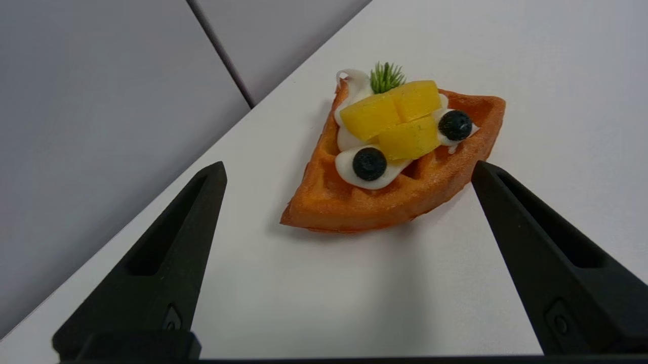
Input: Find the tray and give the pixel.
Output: No tray in this image
Input: Measure the straight-line distance from the spot at pixel (559,269) to the spot at pixel (118,251). (in m) A rough figure will do. Just the number.
Output: 0.21
